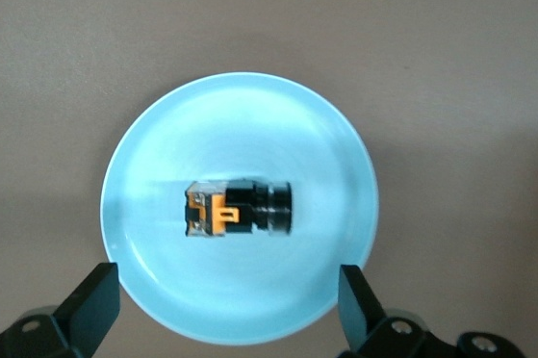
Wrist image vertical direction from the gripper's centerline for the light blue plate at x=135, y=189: up
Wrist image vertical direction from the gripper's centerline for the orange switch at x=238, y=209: up
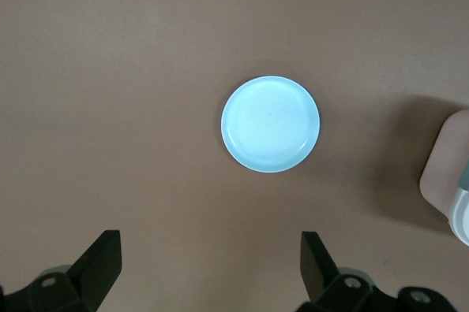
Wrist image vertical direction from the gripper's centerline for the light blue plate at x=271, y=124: up
